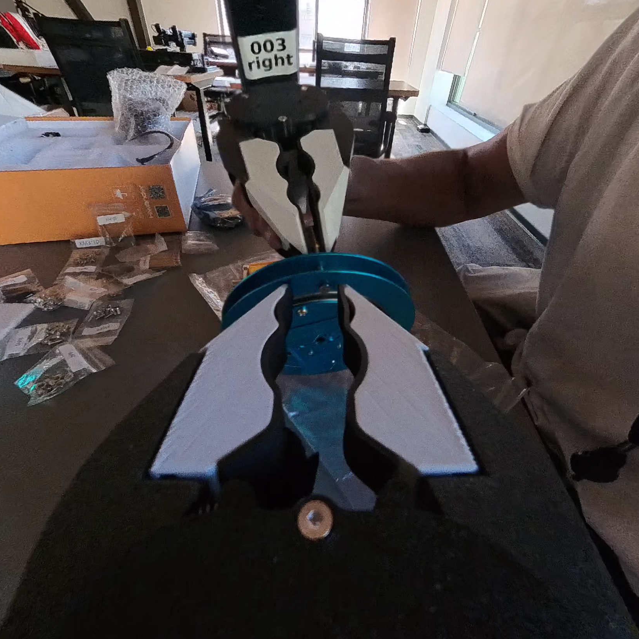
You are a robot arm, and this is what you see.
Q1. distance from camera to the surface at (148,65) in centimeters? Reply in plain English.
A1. Somewhere near 227.1 centimetres.

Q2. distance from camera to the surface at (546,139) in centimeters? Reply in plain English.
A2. Somewhere near 31.0 centimetres.

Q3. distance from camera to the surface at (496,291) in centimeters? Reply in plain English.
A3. Somewhere near 50.0 centimetres.

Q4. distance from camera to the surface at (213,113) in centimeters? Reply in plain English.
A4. Somewhere near 384.8 centimetres.

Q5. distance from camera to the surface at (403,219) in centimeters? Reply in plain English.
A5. Somewhere near 43.9 centimetres.

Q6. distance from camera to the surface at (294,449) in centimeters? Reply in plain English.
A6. Somewhere near 21.4 centimetres.

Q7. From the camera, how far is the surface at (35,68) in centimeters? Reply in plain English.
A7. About 195.9 centimetres.

